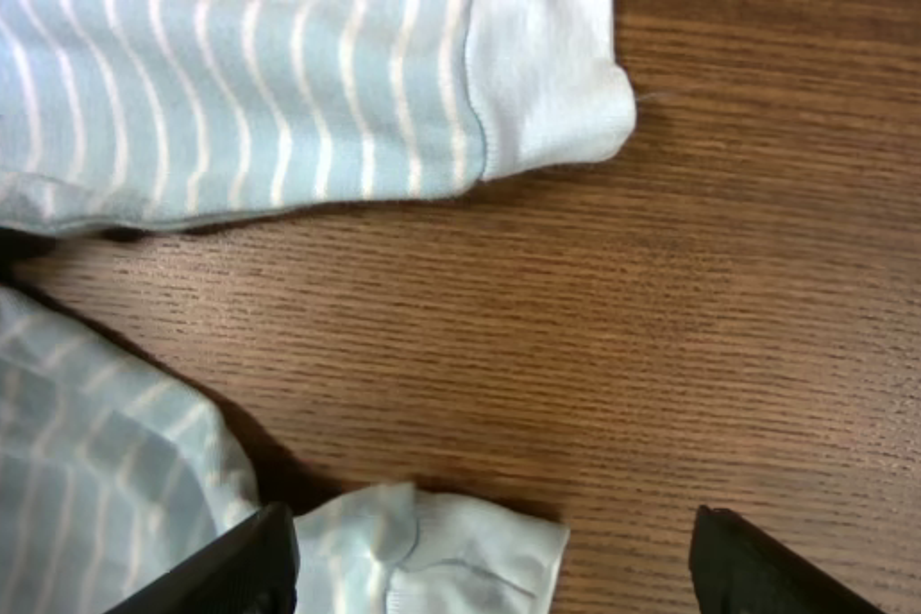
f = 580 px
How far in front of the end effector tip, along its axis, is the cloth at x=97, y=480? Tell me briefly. Looks like 34 millimetres.
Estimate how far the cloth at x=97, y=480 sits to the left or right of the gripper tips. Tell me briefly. 96 millimetres to the left, roughly.
